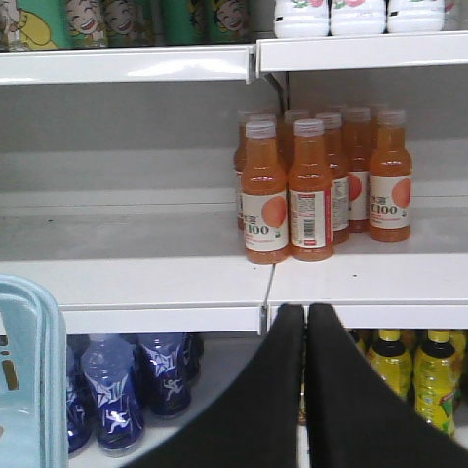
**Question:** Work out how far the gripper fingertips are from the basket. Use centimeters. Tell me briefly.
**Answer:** Straight-line range from the fingertips to the basket: 29.6 centimetres.

